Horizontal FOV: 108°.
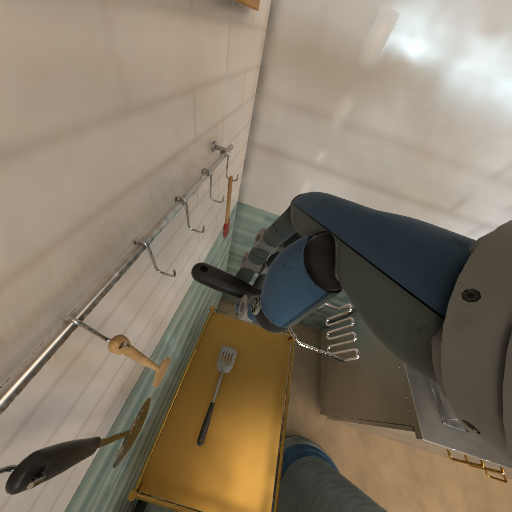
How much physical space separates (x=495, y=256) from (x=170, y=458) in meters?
0.958

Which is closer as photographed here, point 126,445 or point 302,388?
point 126,445

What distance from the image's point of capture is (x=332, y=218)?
11.8 centimetres

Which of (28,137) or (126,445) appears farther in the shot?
(126,445)

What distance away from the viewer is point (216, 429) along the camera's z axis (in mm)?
690

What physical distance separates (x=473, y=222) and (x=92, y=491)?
1503mm

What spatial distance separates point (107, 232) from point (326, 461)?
5.616ft

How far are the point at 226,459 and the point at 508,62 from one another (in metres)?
1.438

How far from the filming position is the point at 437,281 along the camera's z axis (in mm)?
62

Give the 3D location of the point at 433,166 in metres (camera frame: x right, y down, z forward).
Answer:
(0.647, -0.326, 0.675)

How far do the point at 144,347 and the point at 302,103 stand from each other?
0.874 metres

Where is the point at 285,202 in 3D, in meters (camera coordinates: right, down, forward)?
(0.148, -0.268, 0.929)

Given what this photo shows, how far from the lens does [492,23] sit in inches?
17.42

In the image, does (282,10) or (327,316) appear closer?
(282,10)

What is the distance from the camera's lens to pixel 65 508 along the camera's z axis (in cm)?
33.6

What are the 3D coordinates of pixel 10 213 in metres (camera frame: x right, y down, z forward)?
(-0.176, -0.030, 0.133)

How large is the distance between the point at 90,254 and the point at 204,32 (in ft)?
1.154

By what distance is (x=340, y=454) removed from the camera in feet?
4.522

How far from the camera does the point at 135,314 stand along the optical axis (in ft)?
1.145

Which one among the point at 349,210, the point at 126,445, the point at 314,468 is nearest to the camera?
the point at 349,210

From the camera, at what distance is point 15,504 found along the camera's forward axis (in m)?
0.223

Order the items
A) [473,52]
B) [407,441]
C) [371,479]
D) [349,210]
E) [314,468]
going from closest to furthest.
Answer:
[349,210], [473,52], [314,468], [407,441], [371,479]

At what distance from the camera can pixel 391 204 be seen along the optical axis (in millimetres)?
811
